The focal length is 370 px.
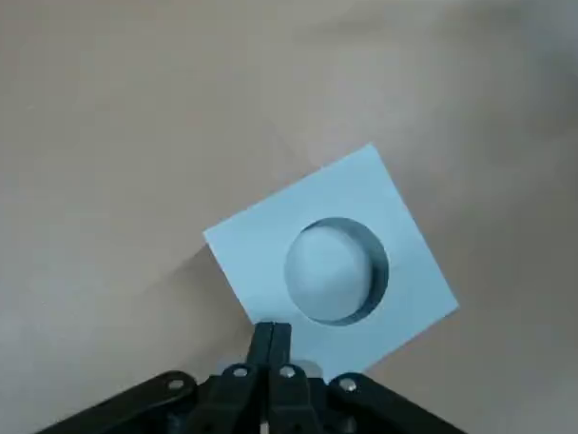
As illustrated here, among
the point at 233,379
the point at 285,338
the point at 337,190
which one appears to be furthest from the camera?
the point at 337,190

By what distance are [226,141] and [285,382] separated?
0.18 metres

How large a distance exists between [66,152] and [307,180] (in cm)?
16.2

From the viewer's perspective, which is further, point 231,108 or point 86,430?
point 231,108

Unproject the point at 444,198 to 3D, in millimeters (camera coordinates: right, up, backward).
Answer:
(113, 13, -265)

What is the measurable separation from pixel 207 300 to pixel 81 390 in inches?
3.60

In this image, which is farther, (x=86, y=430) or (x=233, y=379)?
(x=233, y=379)

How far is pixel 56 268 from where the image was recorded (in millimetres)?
226

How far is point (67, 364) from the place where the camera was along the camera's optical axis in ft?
0.73

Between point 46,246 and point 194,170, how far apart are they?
0.10 m

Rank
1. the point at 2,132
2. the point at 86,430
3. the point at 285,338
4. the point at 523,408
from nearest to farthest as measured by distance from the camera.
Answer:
the point at 86,430
the point at 285,338
the point at 2,132
the point at 523,408

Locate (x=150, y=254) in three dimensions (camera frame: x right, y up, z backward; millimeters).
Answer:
(-87, -24, -234)

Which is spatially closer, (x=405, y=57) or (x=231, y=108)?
(x=231, y=108)

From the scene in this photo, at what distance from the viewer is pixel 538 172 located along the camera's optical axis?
27.8cm

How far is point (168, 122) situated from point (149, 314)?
0.12m

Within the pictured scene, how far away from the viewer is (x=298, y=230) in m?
0.17

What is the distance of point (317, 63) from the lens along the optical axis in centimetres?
26.0

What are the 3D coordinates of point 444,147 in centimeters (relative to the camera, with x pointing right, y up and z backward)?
(11.4, 5.1, -26.8)

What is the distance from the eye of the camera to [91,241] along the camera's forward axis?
23.0 cm

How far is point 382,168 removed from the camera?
177 mm

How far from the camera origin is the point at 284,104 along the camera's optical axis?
0.25 meters

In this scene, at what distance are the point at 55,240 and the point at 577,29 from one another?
41.4cm

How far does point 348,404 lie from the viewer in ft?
0.32
